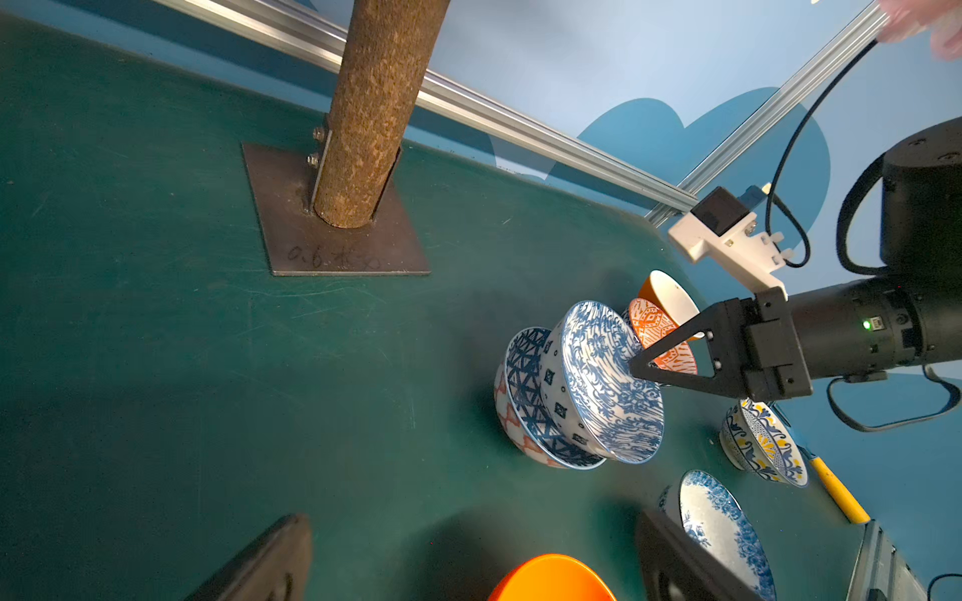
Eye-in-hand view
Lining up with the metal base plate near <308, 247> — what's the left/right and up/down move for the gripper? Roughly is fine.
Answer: left by 14 cm, up by 1 cm
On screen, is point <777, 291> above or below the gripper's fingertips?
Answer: above
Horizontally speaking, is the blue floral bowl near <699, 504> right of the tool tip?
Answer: yes
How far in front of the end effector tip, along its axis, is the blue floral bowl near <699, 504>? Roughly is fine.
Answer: around 15 cm
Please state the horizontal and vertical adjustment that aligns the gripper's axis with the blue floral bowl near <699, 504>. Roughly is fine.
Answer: right by 22 cm, down by 21 cm
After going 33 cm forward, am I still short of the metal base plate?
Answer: no
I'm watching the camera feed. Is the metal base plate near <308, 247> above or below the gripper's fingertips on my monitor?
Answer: above
